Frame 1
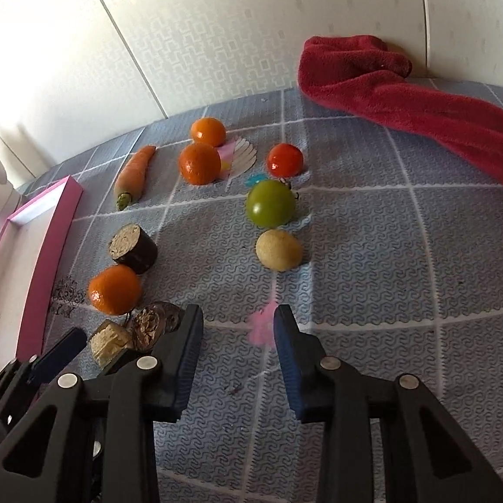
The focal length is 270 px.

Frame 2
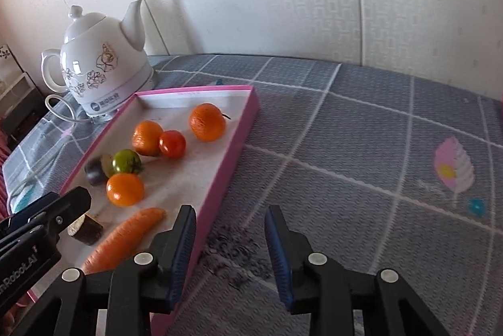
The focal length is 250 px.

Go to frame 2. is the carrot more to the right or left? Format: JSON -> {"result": "left"}
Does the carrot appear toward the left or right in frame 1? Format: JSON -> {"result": "left"}
